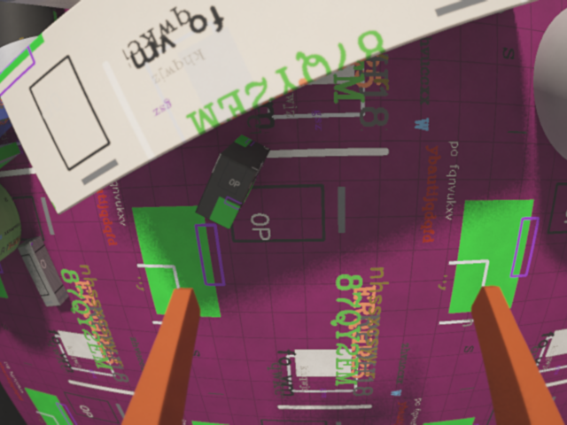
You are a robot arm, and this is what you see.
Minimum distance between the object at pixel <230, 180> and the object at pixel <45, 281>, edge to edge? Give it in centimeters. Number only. 17
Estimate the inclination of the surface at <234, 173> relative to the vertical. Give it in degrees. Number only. 90
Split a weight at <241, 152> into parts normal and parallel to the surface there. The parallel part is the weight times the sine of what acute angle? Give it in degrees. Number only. 90
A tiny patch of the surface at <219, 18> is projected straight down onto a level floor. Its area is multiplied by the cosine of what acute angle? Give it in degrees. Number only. 0
